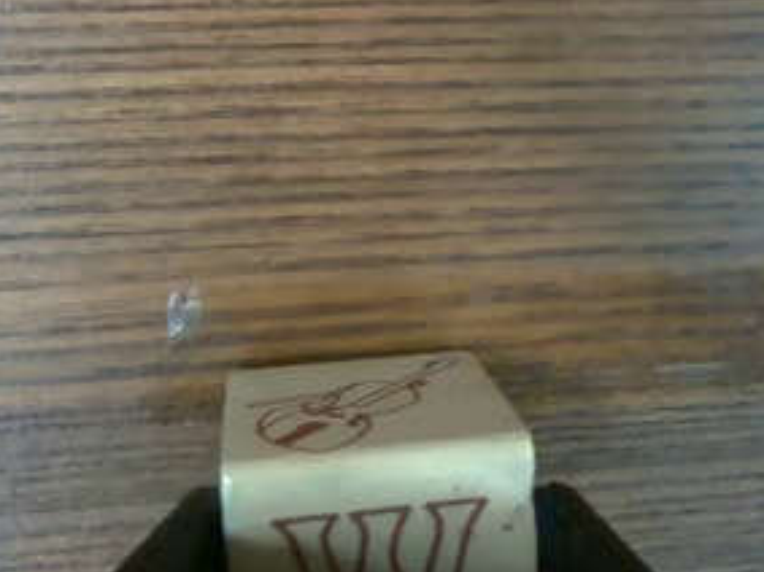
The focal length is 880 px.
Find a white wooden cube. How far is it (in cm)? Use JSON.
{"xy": [373, 446], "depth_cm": 8.3}
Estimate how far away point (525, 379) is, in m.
0.12
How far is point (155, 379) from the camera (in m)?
0.11
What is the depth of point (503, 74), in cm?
11.1
